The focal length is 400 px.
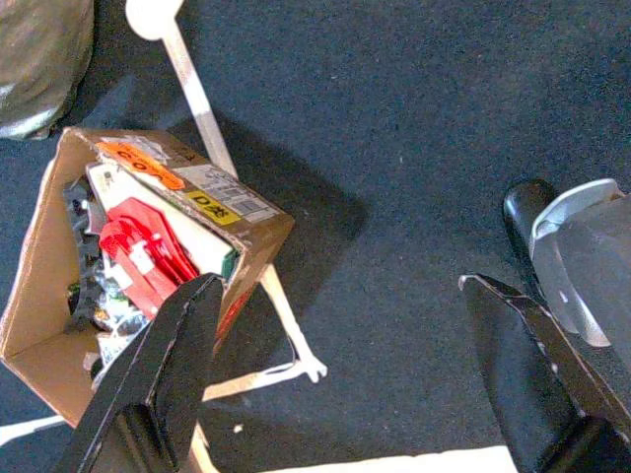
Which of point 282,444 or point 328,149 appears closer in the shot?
point 328,149

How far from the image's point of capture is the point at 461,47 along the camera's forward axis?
0.542m

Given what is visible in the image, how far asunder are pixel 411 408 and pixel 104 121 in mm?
750

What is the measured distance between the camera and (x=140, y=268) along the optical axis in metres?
0.601

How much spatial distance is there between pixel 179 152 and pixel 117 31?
0.833 feet

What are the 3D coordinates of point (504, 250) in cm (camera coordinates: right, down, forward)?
(27.0, 2.6, 58.0)

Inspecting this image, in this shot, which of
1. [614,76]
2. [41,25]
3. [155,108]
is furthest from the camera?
[155,108]

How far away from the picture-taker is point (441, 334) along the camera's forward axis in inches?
24.76

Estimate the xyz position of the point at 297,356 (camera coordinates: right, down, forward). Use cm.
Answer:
(-3.7, 22.0, 71.6)

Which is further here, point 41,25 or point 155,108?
point 155,108

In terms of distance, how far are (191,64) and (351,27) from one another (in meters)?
0.272

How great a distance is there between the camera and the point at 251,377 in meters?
0.757

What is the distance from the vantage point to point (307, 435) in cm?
74.7

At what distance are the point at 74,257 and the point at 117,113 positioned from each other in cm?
26.8

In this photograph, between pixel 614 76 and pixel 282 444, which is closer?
pixel 614 76

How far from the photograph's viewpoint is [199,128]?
0.681m

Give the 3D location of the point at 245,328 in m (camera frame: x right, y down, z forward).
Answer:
(-0.132, 0.175, 0.735)

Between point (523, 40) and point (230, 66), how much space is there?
42.6 cm

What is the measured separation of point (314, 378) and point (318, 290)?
17.0cm

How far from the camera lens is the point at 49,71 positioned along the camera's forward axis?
0.636 m

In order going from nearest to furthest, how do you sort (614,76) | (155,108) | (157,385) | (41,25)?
(157,385), (614,76), (41,25), (155,108)

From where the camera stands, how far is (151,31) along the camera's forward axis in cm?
67.2

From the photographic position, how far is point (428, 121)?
0.573 meters
